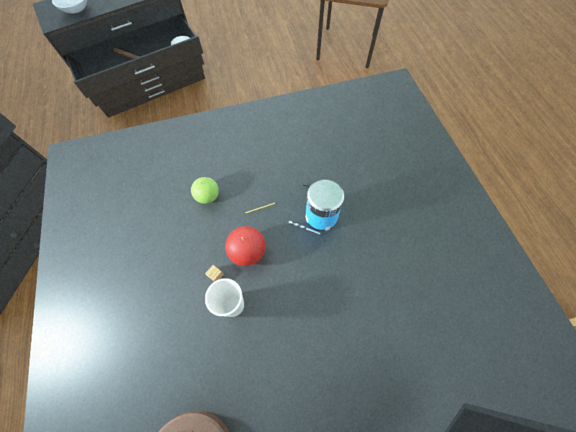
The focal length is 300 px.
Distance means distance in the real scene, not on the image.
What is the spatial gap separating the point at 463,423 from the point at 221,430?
14.72 inches

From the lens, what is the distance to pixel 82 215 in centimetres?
71.7

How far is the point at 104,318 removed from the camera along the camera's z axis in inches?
24.21

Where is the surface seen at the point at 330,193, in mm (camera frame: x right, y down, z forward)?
(85, -46, 605)

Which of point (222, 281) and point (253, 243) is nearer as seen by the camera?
point (222, 281)

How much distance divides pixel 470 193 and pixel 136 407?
33.05 inches

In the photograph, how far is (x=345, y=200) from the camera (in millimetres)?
722

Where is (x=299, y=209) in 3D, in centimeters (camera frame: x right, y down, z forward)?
(2.8, -1.5, 71.3)

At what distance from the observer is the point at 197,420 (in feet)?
1.664

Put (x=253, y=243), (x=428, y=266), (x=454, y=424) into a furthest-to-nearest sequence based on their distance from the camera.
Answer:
1. (x=428, y=266)
2. (x=253, y=243)
3. (x=454, y=424)

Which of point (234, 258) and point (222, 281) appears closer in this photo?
point (222, 281)

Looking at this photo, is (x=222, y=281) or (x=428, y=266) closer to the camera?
(x=222, y=281)

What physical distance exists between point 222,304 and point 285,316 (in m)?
0.131

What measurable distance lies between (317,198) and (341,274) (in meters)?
0.176

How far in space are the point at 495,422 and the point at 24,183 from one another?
1.980 metres

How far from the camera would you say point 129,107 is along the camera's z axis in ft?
6.933

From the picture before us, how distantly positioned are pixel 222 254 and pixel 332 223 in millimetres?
254

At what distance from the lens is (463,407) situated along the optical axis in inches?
18.19

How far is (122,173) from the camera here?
2.515 ft

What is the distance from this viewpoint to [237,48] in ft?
7.860

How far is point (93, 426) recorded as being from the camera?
1.757 ft

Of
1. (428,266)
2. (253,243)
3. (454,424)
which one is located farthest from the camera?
(428,266)

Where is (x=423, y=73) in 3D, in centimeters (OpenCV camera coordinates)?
(100.4, -105.7, 223.6)
